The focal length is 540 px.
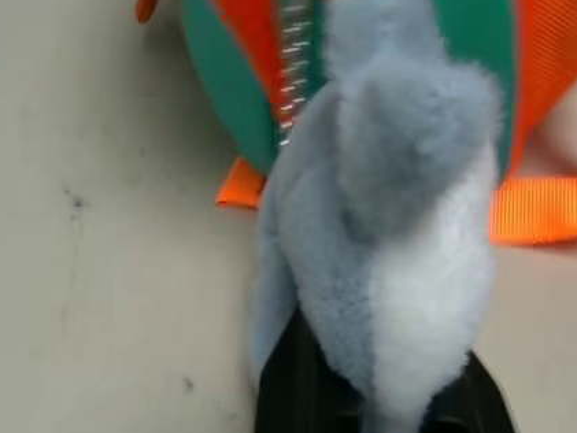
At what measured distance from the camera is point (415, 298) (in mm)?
86

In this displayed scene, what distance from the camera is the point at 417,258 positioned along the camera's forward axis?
0.283 ft

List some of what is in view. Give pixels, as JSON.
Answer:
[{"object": "plush charm", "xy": [391, 229]}]

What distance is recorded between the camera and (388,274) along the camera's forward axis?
8.7 cm

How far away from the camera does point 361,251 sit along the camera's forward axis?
8.8 centimetres

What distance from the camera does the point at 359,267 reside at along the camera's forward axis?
0.290 ft
